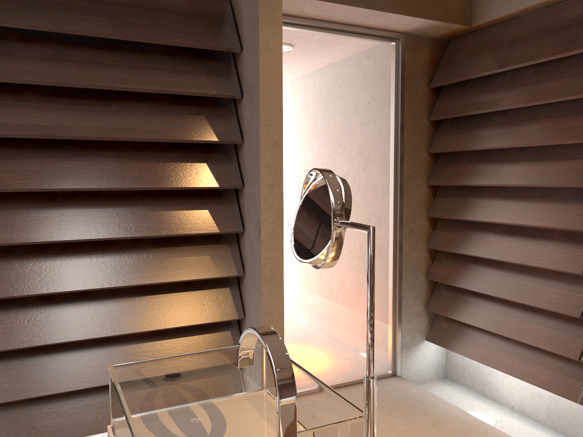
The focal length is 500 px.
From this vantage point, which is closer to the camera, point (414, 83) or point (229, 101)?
point (229, 101)

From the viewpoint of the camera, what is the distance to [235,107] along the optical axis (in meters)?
2.22

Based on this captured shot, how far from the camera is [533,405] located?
260 cm

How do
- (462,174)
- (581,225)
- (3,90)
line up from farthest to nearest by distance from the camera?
(462,174) → (581,225) → (3,90)

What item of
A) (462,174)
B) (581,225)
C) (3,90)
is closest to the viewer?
(3,90)

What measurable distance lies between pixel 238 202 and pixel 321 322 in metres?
0.95

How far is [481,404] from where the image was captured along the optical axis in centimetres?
279

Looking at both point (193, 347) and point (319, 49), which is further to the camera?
point (319, 49)

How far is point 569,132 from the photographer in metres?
2.21

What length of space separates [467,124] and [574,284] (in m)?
1.03

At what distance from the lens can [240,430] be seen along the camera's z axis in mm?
965

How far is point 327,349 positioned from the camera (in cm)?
281

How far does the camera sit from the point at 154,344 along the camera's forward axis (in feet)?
6.84

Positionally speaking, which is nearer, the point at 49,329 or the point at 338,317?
the point at 49,329

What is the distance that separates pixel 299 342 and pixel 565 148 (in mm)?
1615

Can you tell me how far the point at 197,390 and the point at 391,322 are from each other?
2096 millimetres

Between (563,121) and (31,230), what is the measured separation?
2254mm

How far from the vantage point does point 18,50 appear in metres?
1.80

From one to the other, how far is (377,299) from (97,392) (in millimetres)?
1592

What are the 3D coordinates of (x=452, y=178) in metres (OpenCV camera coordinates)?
(0.90, -0.22, 2.84)

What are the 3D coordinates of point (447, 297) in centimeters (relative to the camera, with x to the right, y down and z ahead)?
(92, 46, 296)

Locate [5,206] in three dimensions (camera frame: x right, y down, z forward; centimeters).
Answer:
(-103, -4, 182)

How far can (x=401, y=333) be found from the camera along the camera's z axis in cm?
300
